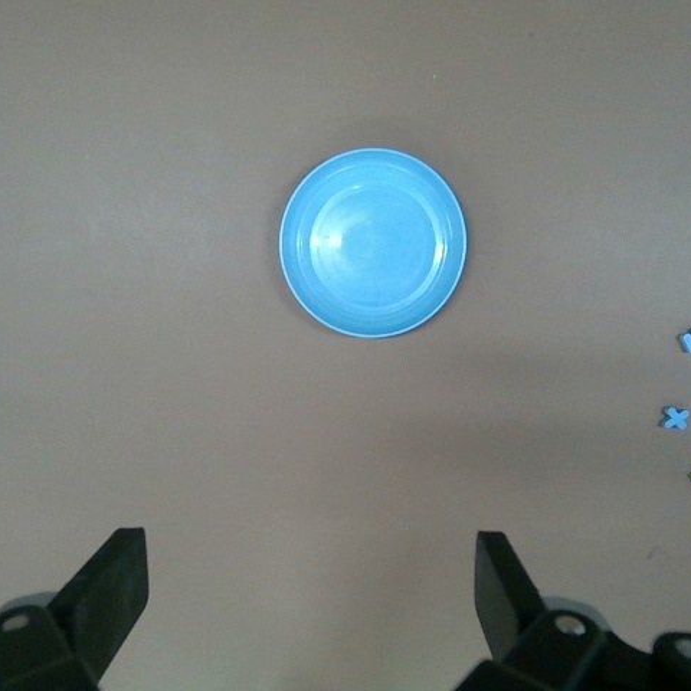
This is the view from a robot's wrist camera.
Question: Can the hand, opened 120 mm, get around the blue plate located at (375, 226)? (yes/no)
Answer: No

